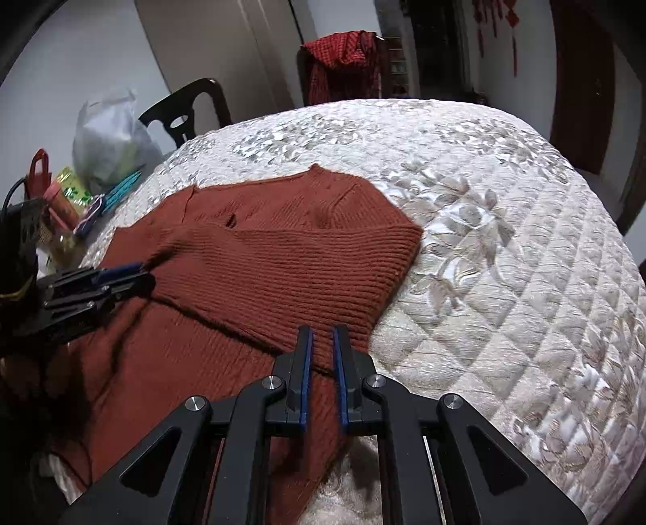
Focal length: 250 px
Query: Work out how far the point at (185, 368) is from the camera's viewpoint. (in mm)
Result: 136
Query: The point at (298, 414) is how far from the camera in mm?
Result: 68
Query: Out of the point at (151, 245) and the point at (194, 367), which is closer in?
Result: point at (194, 367)
Query: The point at (486, 301) is how far from the camera in mm?
Result: 126
Query: Can you tell me whether the point at (250, 287) or the point at (331, 463) is closer to the camera?
Result: point at (331, 463)
Query: What's the length of the vector from the point at (486, 301) to the point at (331, 463) in mm?
Result: 125
Query: Measure the point at (298, 414) to the point at (151, 245), straight line. (in mm)
Result: 251
